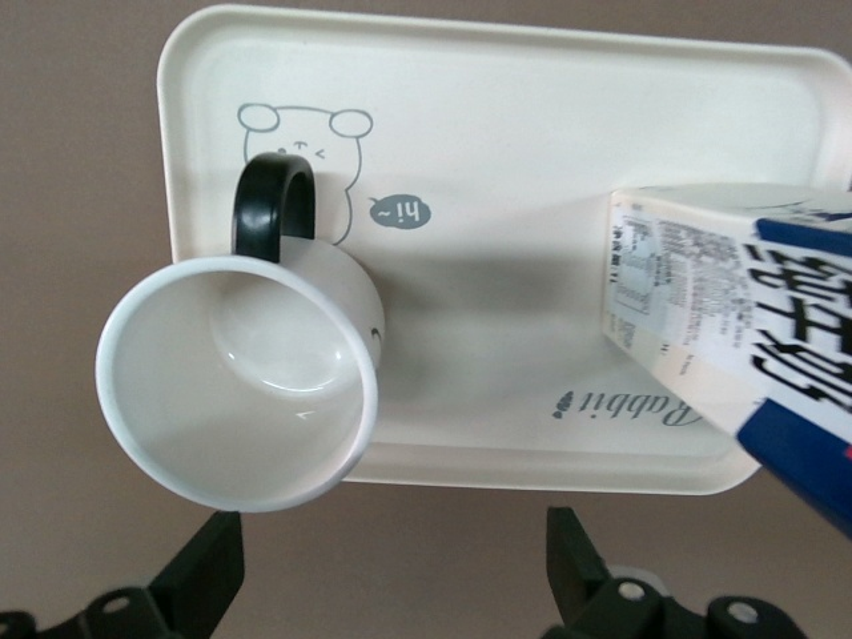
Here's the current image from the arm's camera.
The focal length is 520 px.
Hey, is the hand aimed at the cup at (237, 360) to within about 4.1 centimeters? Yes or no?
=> no
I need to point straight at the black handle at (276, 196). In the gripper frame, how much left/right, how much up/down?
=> It's 41 millimeters to the left and 104 millimeters up.
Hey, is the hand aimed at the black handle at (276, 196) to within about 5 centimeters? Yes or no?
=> no
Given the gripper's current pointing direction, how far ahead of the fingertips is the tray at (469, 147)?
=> Estimated 81 millimeters.
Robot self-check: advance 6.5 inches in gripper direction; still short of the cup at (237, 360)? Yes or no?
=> no
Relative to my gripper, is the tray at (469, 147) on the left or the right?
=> My answer: right.
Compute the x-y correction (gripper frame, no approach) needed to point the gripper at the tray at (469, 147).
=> The in-plane displacement from the gripper axis to the tray at (469, 147) amounts to 28 millimeters to the right and 136 millimeters up.
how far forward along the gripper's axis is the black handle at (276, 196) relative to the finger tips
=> The black handle at (276, 196): 17 millimeters.
